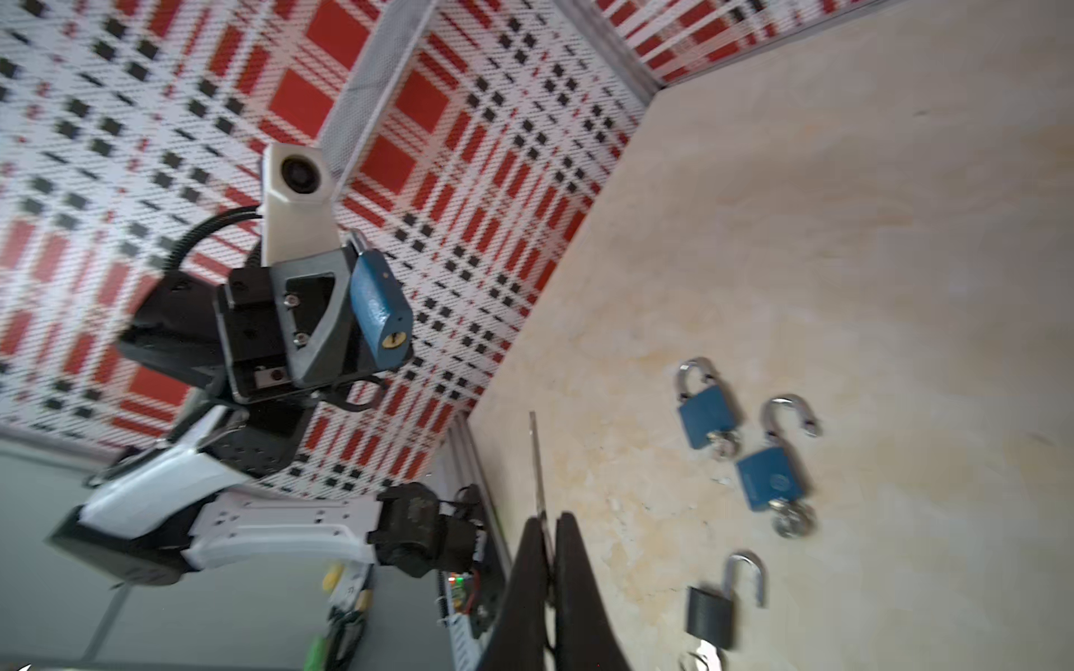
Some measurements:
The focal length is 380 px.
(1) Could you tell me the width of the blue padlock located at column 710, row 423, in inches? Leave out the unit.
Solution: 1.7
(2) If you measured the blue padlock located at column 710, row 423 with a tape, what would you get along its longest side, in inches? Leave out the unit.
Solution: 3.9
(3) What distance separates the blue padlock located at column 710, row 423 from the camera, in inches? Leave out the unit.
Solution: 12.7
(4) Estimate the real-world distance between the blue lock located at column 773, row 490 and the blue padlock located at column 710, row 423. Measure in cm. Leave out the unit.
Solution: 6.9
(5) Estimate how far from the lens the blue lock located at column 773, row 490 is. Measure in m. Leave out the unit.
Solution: 0.263
